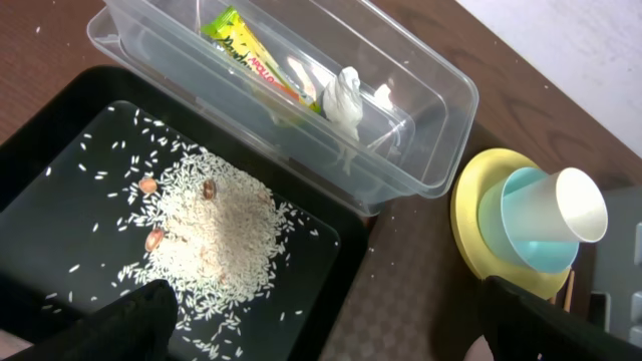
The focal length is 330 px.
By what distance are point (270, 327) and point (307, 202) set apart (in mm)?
116

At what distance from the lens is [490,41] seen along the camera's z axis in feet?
1.654

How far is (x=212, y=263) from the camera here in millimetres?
277

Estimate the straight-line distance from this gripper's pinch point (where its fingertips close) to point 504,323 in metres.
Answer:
0.049

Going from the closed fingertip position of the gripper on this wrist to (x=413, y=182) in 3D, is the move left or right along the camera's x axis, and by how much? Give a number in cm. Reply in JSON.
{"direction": "right", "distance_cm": 7.0}

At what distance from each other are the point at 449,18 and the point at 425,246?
1.147 ft

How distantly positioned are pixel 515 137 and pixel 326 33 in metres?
0.311

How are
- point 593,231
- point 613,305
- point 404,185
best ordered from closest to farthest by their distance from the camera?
point 404,185 < point 593,231 < point 613,305

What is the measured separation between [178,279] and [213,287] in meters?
0.029

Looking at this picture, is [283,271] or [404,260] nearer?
[283,271]

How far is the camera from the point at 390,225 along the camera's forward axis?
1.146 ft

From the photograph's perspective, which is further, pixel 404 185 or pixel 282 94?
pixel 404 185

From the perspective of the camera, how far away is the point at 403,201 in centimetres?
36.3

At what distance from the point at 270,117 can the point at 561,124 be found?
484mm

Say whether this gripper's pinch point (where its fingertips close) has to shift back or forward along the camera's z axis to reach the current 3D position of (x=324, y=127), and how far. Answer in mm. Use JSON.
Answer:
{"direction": "forward", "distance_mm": 143}

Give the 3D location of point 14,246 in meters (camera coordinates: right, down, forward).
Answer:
(-0.226, 0.047, 0.236)

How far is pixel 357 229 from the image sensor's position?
31.2 cm

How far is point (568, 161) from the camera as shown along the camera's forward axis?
0.490 m

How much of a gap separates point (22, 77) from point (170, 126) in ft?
0.392

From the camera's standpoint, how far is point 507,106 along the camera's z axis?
0.474 m

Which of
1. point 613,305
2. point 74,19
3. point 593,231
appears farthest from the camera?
point 613,305

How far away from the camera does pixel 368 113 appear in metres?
0.375

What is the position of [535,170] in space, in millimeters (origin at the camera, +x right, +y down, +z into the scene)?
(246, -12, 376)

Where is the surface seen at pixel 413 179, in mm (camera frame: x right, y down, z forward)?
(69, -1, 249)

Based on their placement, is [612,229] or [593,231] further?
[612,229]

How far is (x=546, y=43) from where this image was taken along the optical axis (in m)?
0.492

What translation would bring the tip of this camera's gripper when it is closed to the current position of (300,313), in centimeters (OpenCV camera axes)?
(-2.0, 8.6, 19.9)
